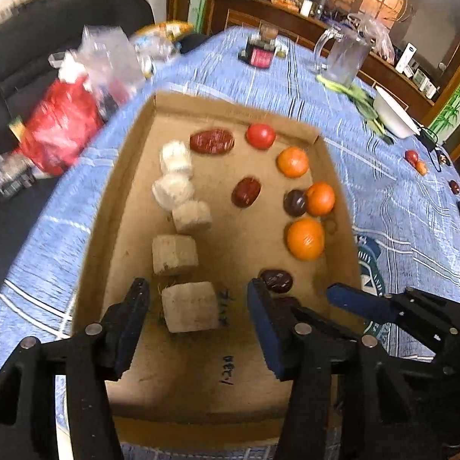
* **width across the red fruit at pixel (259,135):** 32 mm
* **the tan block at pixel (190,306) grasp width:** 34 mm
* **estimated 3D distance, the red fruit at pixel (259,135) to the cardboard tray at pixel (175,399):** 255 mm
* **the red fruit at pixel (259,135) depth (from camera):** 234 mm
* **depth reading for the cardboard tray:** 127 mm
